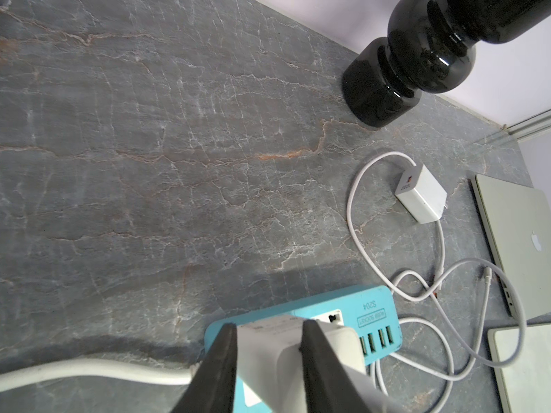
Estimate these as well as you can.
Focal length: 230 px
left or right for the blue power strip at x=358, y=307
Right.
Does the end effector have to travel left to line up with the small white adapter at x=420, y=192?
No.
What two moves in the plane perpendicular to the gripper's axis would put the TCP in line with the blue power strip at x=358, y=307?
3.1in right and 2.7in down.
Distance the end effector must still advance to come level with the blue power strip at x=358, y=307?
2.8in.
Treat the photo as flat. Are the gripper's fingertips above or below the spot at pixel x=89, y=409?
Above.
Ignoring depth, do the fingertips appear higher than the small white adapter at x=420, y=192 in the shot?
No.
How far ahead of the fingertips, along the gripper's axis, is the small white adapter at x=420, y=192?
7.4in.
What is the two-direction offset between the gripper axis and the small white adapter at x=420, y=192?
7.3in right and 1.0in down.
